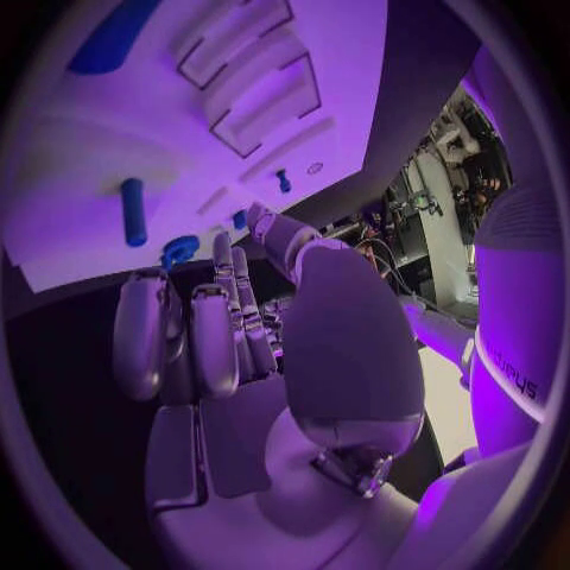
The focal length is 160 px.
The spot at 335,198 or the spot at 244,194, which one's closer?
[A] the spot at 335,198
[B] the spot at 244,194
B
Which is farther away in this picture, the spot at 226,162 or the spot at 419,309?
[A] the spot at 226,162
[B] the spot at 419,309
B
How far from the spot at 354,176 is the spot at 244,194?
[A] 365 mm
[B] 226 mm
B
